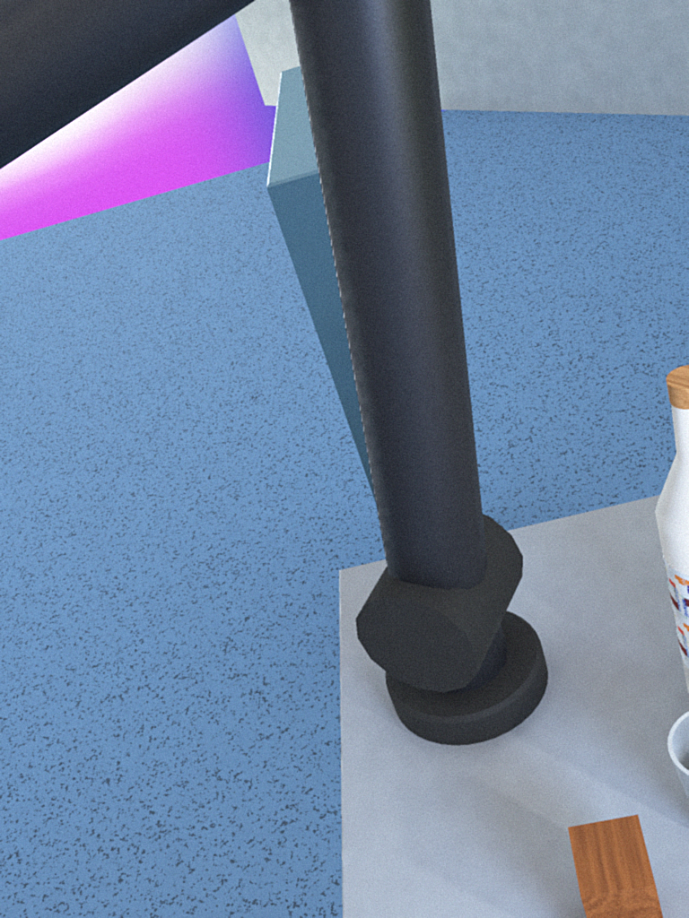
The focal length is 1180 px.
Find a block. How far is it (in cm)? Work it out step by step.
Position in the image: (614, 870)
Endpoints: (578, 879), (649, 866)
Apparent size = √((649 - 578)² + (879 - 866)²) = 72 px
Real size ≈ 4.7 cm
Distance from the camera = focal length · real size / apparent size = 1180 · 4.7 / 72 = 77.0 cm
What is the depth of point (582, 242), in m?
3.699
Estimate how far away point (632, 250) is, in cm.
356.2
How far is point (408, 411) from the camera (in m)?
0.825
